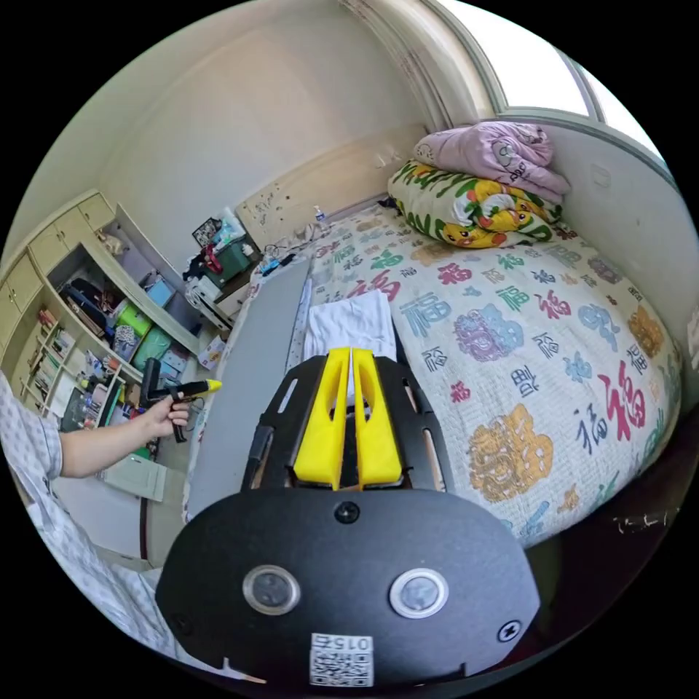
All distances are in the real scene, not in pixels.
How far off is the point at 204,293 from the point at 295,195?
1782mm

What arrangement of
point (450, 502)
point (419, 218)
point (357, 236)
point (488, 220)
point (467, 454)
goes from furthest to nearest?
point (357, 236) > point (419, 218) > point (488, 220) > point (467, 454) > point (450, 502)

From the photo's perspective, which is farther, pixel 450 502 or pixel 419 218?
pixel 419 218

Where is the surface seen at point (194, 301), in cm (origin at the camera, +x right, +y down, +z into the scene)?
(-226.8, -79.8, 237.8)

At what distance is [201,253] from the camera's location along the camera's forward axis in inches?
85.28

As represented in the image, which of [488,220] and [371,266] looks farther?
[371,266]

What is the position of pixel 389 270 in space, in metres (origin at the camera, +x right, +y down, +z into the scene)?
(0.209, -0.480, 1.073)

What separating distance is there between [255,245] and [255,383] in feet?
7.800

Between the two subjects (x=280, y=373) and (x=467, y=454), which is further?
(x=280, y=373)

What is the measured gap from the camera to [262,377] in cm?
97.6

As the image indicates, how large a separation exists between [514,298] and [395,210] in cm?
150.1

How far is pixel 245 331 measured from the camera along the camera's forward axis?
1.408 meters

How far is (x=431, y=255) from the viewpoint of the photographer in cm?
101.2

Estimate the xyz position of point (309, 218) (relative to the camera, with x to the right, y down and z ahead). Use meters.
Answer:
(-0.528, -1.736, 2.198)

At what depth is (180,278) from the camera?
255.1 centimetres

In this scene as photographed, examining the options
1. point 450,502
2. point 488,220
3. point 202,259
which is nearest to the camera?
point 450,502

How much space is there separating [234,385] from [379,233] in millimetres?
1498

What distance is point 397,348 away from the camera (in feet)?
2.421

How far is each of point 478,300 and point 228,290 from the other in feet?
9.415

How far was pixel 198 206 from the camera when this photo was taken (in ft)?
6.128

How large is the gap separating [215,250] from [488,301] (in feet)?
9.802

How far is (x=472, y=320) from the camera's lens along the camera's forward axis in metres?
0.680

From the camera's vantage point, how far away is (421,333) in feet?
2.431
